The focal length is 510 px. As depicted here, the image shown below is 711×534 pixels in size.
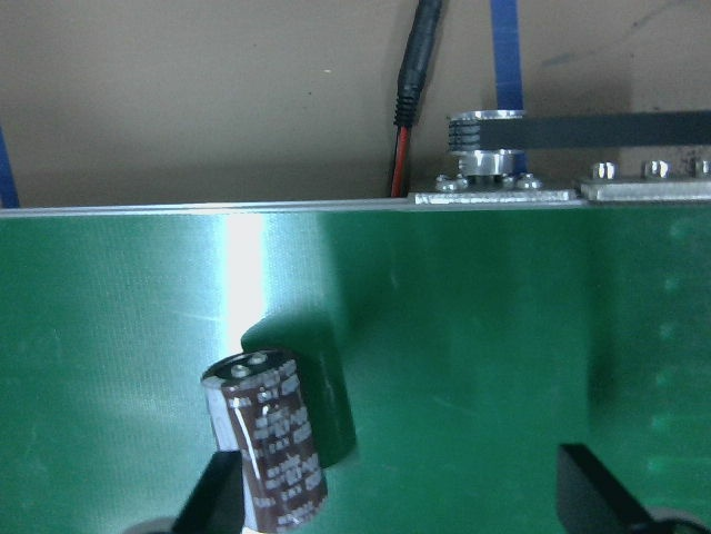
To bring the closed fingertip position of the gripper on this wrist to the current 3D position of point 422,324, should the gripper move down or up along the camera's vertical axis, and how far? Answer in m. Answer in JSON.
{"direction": "up", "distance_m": 0.041}

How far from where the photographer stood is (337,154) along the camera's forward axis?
0.739 ft

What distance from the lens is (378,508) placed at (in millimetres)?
182

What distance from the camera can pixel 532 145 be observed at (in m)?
0.17

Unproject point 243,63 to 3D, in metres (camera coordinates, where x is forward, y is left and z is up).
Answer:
(0.223, 0.052, 0.087)

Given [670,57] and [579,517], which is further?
[670,57]

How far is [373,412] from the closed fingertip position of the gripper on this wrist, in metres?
0.02

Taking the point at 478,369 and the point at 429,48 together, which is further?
the point at 429,48

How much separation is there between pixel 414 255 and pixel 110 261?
4.17 inches

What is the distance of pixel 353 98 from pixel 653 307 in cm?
14.0

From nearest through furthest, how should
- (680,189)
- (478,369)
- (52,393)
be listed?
(680,189)
(478,369)
(52,393)

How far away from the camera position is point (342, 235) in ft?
0.53

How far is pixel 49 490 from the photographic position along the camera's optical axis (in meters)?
0.21

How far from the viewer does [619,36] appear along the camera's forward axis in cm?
19.8

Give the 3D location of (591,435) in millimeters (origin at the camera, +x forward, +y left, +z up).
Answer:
(164, -73, -55)

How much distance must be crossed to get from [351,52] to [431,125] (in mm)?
45

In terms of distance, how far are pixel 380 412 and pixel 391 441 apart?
0.01m

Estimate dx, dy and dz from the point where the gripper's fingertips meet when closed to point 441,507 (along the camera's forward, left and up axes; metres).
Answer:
(0.018, -0.017, -0.025)

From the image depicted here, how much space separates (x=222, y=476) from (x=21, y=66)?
223 millimetres

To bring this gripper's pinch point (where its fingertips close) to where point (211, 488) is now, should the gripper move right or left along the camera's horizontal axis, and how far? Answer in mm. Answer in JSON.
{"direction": "left", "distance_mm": 46}

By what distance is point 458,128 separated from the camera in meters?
0.18

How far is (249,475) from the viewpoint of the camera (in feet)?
0.53

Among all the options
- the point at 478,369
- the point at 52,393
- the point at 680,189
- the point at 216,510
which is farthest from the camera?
the point at 52,393

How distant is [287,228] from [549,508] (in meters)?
0.13

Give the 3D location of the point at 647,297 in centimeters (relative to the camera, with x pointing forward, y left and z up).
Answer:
(15.2, -8.4, -1.0)

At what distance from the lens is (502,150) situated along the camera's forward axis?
17.3 centimetres

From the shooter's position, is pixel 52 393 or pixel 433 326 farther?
pixel 52 393
